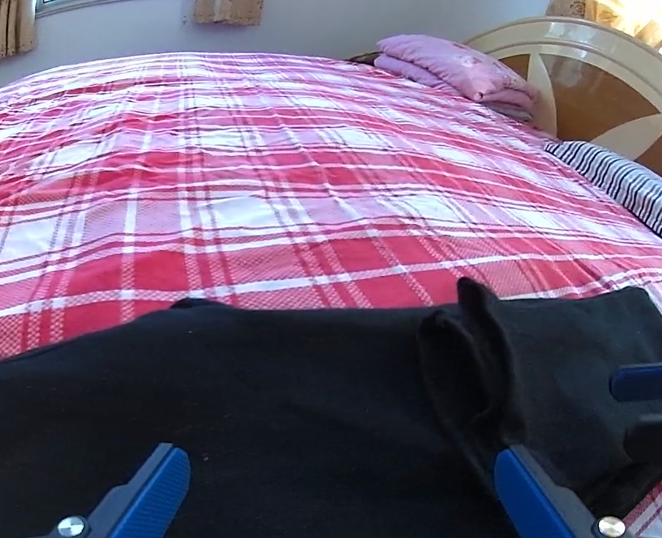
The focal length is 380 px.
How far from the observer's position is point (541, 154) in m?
0.716

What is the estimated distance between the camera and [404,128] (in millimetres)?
530

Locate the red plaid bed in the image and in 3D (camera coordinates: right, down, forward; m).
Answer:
(240,191), at (-0.068, -0.060, 0.277)

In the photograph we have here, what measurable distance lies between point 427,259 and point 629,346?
0.555ft

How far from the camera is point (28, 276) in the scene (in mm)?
164

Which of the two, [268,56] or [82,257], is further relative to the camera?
[268,56]

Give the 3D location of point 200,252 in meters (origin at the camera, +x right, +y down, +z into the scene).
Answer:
(-0.075, -0.011, 0.208)

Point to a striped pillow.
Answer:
[650,204]

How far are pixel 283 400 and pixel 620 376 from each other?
0.496 ft

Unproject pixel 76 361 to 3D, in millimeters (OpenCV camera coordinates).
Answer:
(-99, 31, 117)

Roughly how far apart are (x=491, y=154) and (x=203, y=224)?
489mm

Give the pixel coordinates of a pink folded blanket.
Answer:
(455, 73)

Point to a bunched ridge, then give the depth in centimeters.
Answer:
(474,351), 15.5 centimeters

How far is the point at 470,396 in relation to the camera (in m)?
0.149

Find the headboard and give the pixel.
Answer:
(626, 99)

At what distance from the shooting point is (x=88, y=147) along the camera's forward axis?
310 millimetres

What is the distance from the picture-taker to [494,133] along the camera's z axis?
0.707 m

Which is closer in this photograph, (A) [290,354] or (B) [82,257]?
(A) [290,354]

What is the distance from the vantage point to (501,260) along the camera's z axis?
269 millimetres

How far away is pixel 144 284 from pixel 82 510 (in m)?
0.118

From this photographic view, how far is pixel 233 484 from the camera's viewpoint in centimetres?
10.6
